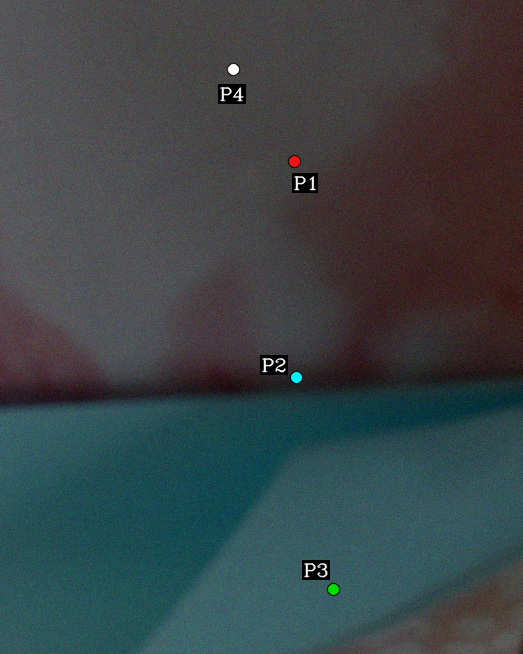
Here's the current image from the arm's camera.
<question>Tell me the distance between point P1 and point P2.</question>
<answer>31 millimeters.</answer>
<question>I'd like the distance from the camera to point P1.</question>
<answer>63 millimeters.</answer>
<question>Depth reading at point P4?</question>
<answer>55 millimeters.</answer>
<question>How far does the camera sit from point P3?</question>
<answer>119 millimeters.</answer>
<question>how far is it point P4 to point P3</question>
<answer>103 millimeters.</answer>
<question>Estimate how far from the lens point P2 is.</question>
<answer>82 millimeters.</answer>
